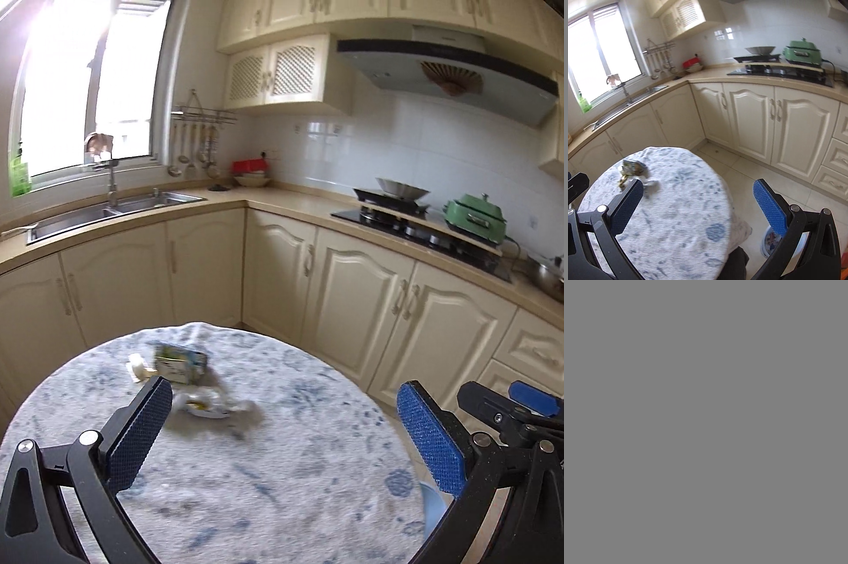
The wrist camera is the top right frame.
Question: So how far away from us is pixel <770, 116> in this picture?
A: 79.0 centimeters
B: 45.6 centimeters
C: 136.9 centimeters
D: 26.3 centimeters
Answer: A: 79.0 centimeters

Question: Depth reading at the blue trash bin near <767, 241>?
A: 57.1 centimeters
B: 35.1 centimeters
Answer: A: 57.1 centimeters

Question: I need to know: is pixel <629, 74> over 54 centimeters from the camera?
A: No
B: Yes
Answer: B: Yes

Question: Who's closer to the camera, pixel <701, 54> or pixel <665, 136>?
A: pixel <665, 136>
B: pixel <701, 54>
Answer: A: pixel <665, 136>

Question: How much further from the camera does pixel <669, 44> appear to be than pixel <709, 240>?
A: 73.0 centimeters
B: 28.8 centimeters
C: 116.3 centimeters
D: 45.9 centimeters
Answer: C: 116.3 centimeters

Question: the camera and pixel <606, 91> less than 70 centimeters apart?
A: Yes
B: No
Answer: B: No

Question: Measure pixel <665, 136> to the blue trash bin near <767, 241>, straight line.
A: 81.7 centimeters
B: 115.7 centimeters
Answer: B: 115.7 centimeters

